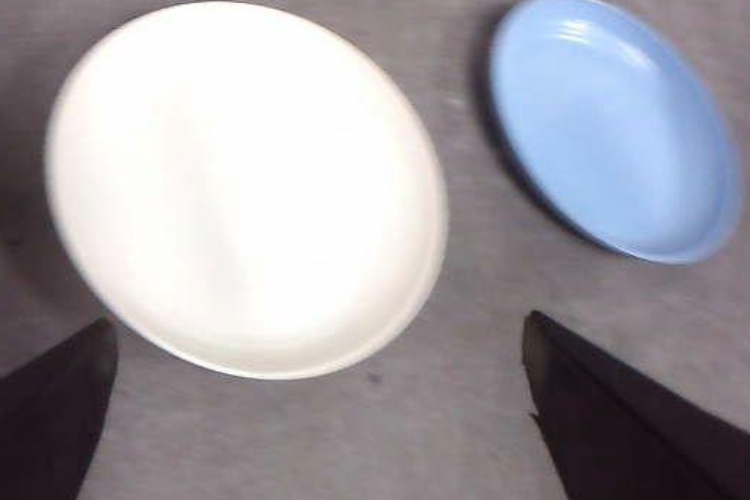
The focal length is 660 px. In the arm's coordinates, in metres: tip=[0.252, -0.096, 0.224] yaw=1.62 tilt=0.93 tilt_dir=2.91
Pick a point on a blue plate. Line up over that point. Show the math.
Blue plate: pixel (614, 126)
Going straight down, the gripper lands at: (166, 462)
Error right in the image ≈ 0.292 m
Error up in the image ≈ 0.233 m
Image right, in the arm's axes = (cos(yaw), sin(yaw)) = (cos(1.62), sin(1.62)) = (-0.049, 0.999)
Image up, in the arm's axes = (-sin(yaw), cos(yaw)) = (-0.999, -0.049)
Move = error right × image right + error up × image up = 0.292 × (-0.049, 0.999) + 0.233 × (-0.999, -0.049) = (-0.247, 0.280) m
New position = tip + move = (0.252, -0.096) + (-0.247, 0.280) = (0.005, 0.184) m
Length of the move = √((-0.247)² + 0.280²) = 0.373 m
Lined up before the move (within 0.02 m)? 0.373 ≥ 0.02, so no
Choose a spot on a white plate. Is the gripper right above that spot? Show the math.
White plate: pixel (246, 189)
Going straight down, the gripper lands at: (166, 462)
Error right in the image ≈ 0.025 m
Error up in the image ≈ 0.135 m
Image right, in the arm's axes = (cos(yaw), sin(yaw)) = (cos(1.62), sin(1.62)) = (-0.049, 0.999)
Image up, in the arm's axes = (-sin(yaw), cos(yaw)) = (-0.999, -0.049)
Move = error right × image right + error up × image up = 0.025 × (-0.049, 0.999) + 0.135 × (-0.999, -0.049) = (-0.136, 0.018) m
New position = tip + move = (0.252, -0.096) + (-0.136, 0.018) = (0.116, -0.078) m
Length of the move = √((-0.136)² + 0.018²) = 0.137 m
Lined up (within 0.02 m)? 0.137 ≥ 0.02, so no
